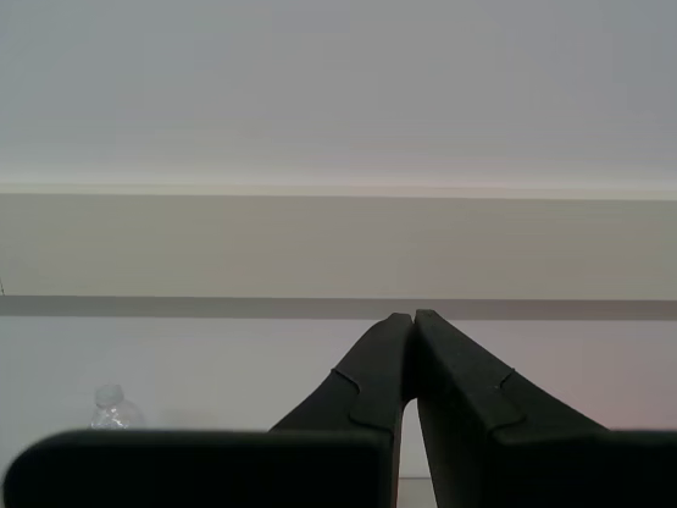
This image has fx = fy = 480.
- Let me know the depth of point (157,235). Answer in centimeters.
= 47.6
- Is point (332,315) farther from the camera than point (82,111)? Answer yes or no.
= Yes
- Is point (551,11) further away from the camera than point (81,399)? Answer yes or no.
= No
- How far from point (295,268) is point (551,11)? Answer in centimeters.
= 33.2
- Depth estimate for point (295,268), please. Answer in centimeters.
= 48.6
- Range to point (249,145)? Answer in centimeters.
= 45.4
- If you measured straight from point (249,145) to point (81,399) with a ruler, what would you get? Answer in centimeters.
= 36.6
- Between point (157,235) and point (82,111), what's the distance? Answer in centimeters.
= 13.0
